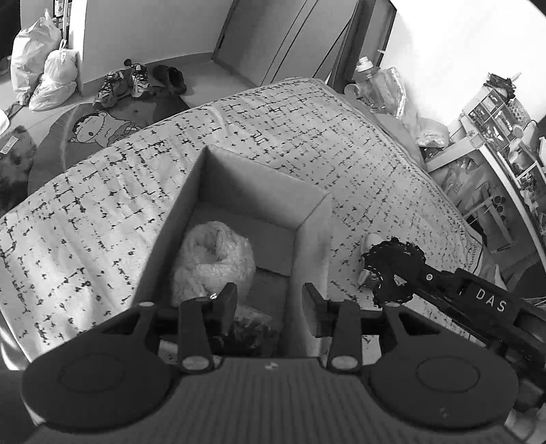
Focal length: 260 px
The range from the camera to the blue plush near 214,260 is 0.23 m.
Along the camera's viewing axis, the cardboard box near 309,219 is 0.31 m out.
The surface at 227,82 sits 1.32 m from the camera.
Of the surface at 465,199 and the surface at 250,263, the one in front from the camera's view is the surface at 250,263.
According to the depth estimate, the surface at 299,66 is 1.16 m from the camera.
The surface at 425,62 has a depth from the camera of 0.78 m.
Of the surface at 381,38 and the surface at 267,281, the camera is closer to the surface at 267,281.
